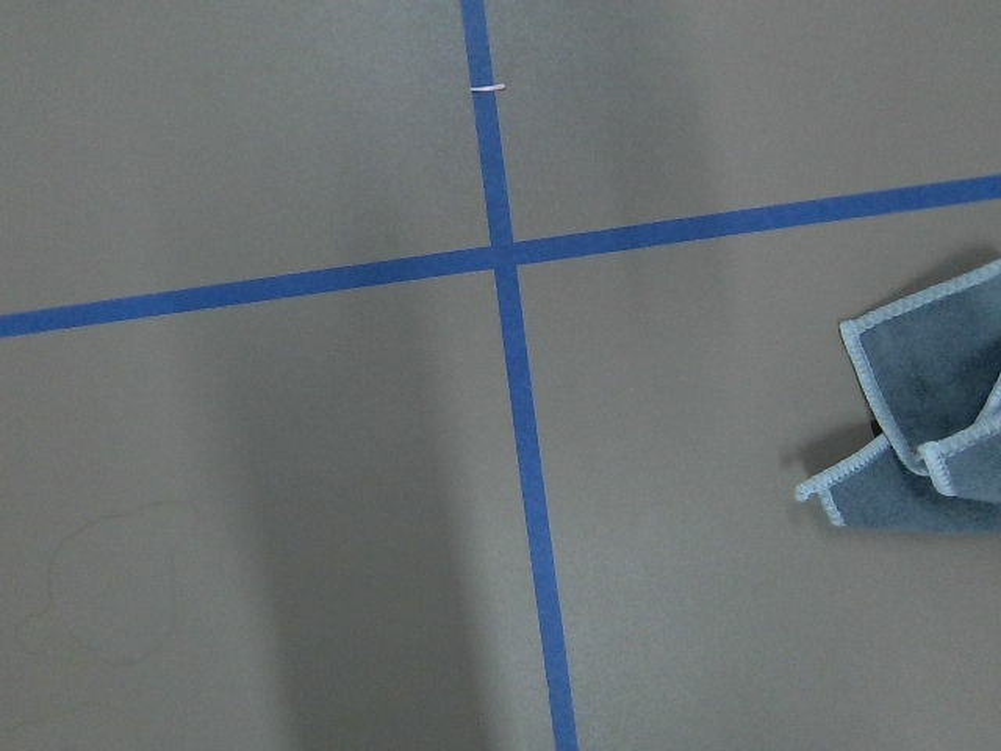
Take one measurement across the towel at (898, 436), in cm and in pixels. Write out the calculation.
Physical size ≈ 9.4 cm
Endpoints: (898, 301), (898, 528)
Apparent size = 528 - 301 = 227 px
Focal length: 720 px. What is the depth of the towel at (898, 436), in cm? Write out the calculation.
Depth = focal length · physical size / apparent size = 720 · 9.4 / 227 = 29.8 cm
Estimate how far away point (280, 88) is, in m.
0.32
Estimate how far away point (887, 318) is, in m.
0.30
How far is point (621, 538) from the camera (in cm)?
31.7
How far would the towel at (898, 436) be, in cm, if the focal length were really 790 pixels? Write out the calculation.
Depth = focal length · physical size / apparent size = 790 · 9.4 / 227 = 32.7 cm
